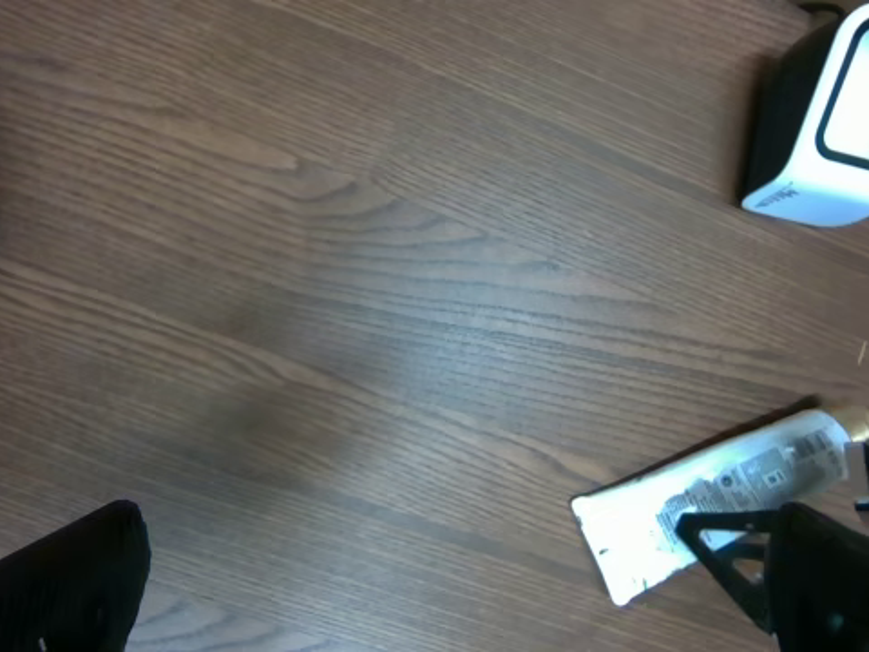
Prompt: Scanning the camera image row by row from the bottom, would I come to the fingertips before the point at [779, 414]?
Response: yes

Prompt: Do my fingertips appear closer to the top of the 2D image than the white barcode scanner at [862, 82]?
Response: no

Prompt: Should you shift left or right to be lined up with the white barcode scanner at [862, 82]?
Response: right

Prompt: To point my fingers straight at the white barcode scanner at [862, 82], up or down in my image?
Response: up

